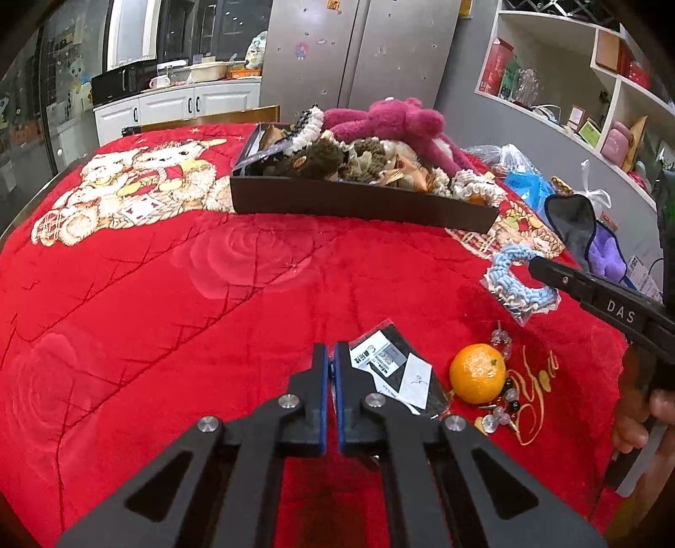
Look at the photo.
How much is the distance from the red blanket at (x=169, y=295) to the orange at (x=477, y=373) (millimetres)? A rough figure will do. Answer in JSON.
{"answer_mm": 208}
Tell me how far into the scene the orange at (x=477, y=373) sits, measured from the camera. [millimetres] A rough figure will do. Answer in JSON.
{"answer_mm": 128}
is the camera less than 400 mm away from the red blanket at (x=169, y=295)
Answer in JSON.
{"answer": true}
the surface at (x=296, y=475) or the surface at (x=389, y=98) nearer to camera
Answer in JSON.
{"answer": "surface at (x=296, y=475)"}
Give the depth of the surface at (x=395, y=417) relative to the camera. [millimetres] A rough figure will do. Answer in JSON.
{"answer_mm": 69}
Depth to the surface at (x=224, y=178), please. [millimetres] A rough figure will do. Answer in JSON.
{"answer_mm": 277}
